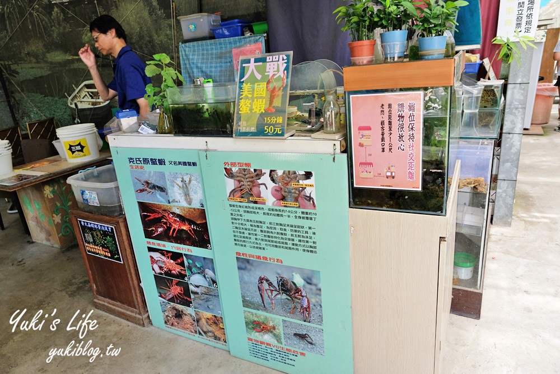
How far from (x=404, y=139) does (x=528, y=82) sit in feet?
7.41

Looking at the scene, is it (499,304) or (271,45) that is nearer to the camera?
(499,304)

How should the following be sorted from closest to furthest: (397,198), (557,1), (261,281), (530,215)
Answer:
(397,198), (261,281), (530,215), (557,1)

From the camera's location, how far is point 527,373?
1.76m

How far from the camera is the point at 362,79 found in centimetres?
126

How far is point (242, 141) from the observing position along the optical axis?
5.19 feet

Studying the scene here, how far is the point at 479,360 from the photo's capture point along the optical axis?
1861 millimetres

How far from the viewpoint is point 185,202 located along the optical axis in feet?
6.01

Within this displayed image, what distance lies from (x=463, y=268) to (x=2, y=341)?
282 centimetres

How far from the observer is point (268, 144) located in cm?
152

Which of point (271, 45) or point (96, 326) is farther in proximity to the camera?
point (271, 45)

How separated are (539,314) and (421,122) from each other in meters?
1.68

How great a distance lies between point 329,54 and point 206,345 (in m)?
2.07

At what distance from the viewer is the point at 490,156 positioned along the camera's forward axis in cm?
203

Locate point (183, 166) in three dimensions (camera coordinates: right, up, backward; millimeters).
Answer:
(-461, 100, -1762)

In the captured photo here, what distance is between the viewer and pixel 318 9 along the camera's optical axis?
8.27ft

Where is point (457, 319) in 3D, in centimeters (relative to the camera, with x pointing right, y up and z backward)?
(105, -78, -217)

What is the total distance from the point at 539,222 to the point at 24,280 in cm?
433

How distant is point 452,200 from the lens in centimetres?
160

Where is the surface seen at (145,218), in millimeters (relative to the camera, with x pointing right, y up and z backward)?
(-733, -171, -1995)

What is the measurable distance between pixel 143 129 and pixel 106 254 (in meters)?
0.86

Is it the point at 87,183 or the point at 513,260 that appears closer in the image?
the point at 87,183

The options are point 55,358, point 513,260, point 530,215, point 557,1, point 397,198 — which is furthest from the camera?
point 557,1
